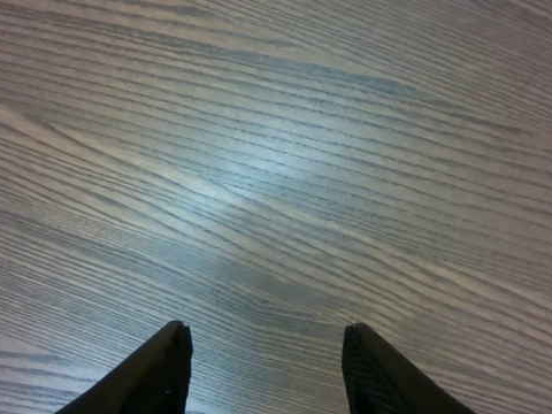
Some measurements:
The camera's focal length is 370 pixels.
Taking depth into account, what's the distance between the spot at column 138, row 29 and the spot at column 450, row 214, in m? roughly 0.277 m
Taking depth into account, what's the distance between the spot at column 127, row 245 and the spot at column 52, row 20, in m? roughly 0.178 m
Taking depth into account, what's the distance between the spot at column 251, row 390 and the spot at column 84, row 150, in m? roughly 0.221 m
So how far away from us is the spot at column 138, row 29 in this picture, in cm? It's 27.6 cm away.
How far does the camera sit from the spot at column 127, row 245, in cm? It's 27.6 cm away.
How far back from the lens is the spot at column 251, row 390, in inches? Its depth is about 11.2 in.
